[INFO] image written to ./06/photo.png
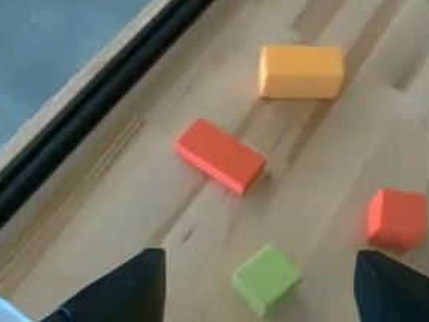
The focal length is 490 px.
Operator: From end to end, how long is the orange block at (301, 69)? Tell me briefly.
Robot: Approximately 2.5 inches.
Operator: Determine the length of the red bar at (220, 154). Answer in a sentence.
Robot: I'd put the red bar at (220, 154) at 2.6 inches.
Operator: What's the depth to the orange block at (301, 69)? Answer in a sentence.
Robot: The orange block at (301, 69) sits about 14.5 inches away.
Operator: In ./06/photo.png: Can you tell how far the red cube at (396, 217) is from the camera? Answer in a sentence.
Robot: The camera is 12.5 inches from the red cube at (396, 217).
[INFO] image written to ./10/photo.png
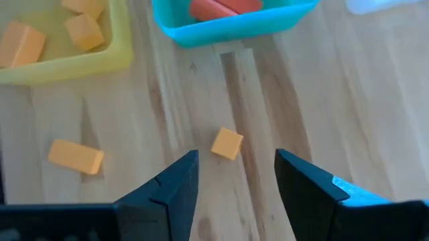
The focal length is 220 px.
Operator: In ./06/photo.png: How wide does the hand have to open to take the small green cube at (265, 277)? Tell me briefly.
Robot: Probably around 1.5 inches.
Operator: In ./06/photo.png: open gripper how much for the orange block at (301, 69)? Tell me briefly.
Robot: Maybe 1.6 inches.
